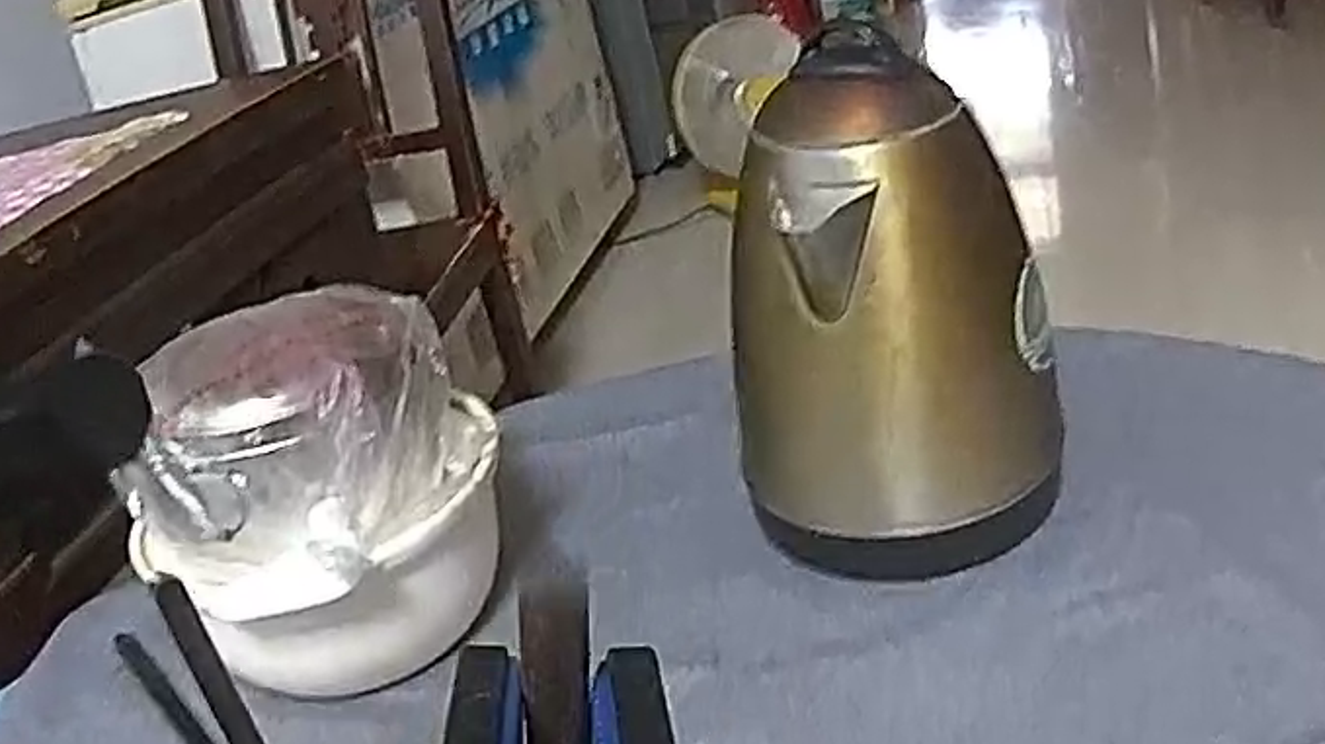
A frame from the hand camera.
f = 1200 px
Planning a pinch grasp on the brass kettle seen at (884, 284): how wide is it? Around 13.6 centimeters.
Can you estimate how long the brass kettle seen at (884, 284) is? Around 23.9 centimeters.
